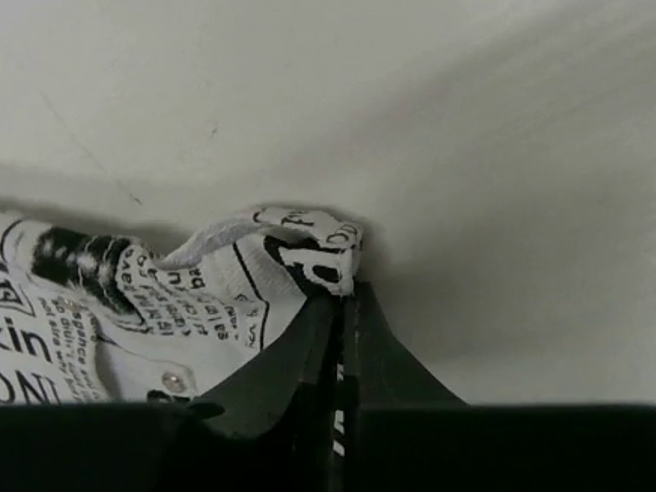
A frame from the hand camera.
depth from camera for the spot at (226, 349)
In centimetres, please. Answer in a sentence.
The spot at (226, 349) appears at a camera distance of 17.1 cm.
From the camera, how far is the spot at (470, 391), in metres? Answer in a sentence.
From where the picture was taken, the spot at (470, 391) is about 0.153 m away.
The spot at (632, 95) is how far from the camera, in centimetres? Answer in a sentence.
The spot at (632, 95) lies at roughly 10.5 cm from the camera.
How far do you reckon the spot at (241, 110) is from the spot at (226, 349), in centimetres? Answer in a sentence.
In the real scene, the spot at (241, 110) and the spot at (226, 349) are separated by 6.9 cm, point to point.
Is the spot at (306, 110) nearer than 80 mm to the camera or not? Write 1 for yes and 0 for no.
0
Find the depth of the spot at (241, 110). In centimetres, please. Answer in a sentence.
From the viewpoint of this photo, the spot at (241, 110) is 14.1 cm away.
